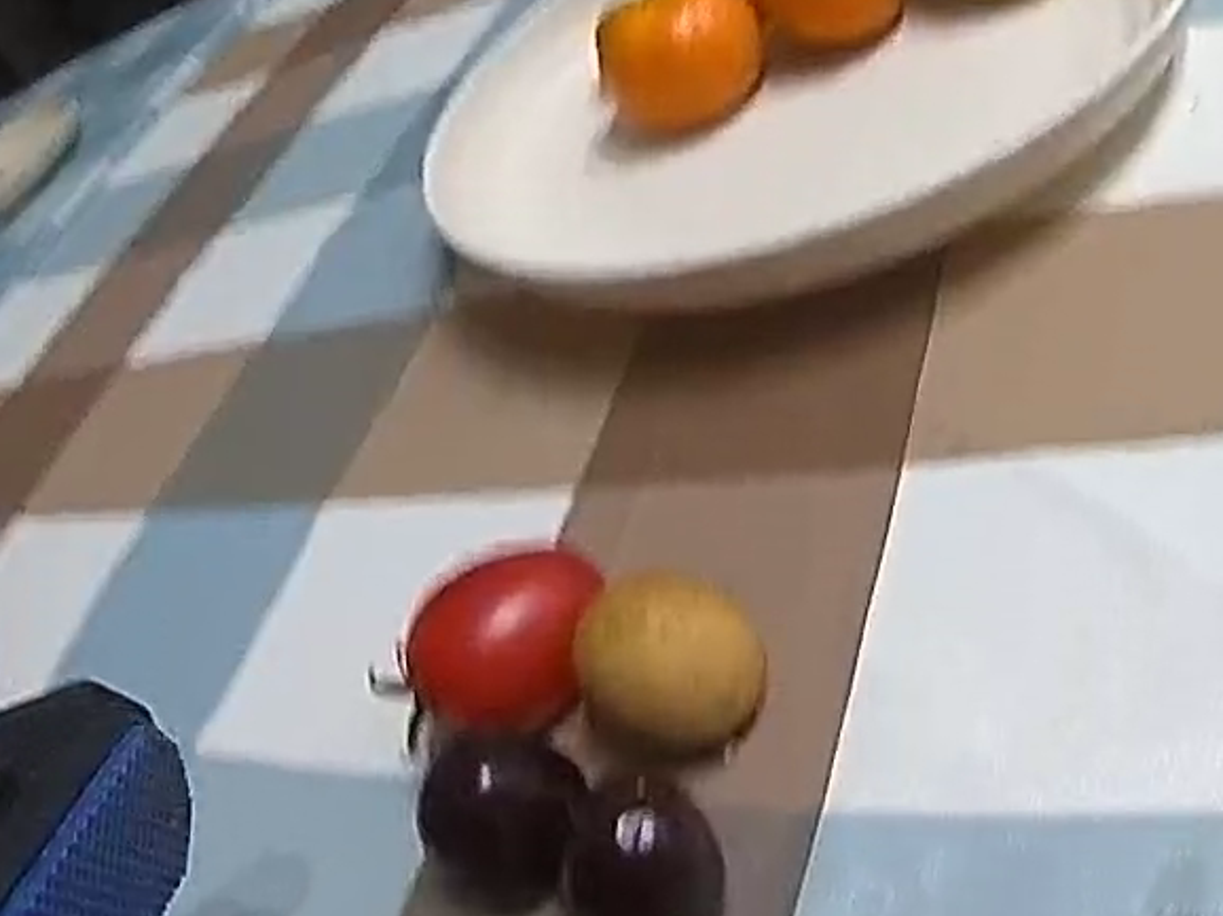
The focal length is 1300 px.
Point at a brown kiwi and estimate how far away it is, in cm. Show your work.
Position in the image: (673, 654)
Opposite edges: (576, 667), (769, 667)
Size in the image = 769 - 576 = 193 px
Physical size ≈ 2.8 cm
Distance = focal length · physical size / size in the image = 1300 · 2.8 / 193 = 18.9 cm
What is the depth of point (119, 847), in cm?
9.7
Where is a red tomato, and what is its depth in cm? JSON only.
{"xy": [500, 633], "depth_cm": 20.0}
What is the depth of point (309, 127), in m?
0.473
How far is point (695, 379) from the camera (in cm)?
26.4
